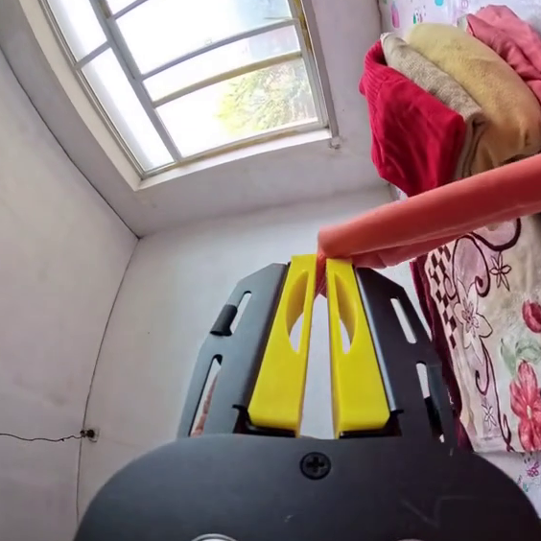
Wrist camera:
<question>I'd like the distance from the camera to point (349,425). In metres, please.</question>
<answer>0.061 m</answer>
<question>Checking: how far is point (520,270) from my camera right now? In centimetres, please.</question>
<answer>51.7 cm</answer>
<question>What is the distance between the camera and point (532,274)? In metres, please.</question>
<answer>0.462 m</answer>
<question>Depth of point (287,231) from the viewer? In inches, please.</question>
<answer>90.7 in</answer>
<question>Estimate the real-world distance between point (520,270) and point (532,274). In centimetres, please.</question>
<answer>5.8 cm</answer>
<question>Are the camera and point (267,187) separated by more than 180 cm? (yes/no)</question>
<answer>yes</answer>
